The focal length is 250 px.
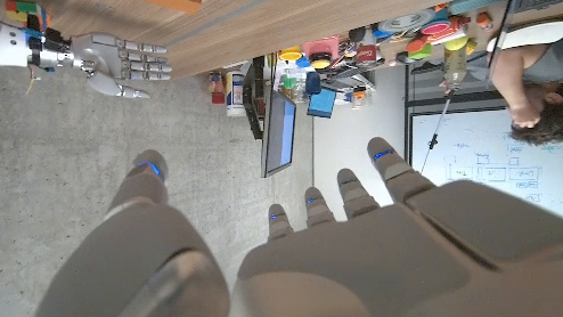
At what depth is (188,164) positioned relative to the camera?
1.314 m

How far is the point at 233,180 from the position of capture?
163.0 centimetres

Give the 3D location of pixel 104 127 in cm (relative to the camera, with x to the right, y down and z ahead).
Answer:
(-72.3, -11.7, 95.0)

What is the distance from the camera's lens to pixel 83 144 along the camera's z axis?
0.885 meters

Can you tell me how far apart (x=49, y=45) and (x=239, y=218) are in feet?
4.600

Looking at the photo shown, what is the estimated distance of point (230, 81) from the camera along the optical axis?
4.241 feet

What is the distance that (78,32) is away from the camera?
622mm

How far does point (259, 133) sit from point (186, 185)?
46.8cm

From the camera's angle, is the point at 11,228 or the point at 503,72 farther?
the point at 503,72

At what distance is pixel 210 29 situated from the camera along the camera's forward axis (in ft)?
2.159

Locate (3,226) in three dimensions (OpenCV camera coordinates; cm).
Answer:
(-86.8, 19.6, 69.0)

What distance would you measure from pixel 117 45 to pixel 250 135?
1275 millimetres

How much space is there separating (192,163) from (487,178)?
1888 millimetres

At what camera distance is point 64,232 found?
0.829m

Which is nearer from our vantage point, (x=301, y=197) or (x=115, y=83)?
(x=115, y=83)

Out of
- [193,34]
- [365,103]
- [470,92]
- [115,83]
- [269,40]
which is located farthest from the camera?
[365,103]

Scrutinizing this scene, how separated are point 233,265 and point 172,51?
128.6 centimetres

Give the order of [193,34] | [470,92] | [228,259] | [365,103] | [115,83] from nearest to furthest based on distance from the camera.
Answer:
[115,83] → [193,34] → [228,259] → [470,92] → [365,103]

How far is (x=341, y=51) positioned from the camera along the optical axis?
1027 millimetres

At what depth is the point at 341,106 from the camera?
8.340 feet

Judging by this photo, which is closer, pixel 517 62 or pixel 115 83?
pixel 115 83

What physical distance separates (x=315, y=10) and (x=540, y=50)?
1.091 meters

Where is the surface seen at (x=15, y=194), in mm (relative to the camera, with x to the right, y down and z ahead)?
(-854, 106, 713)
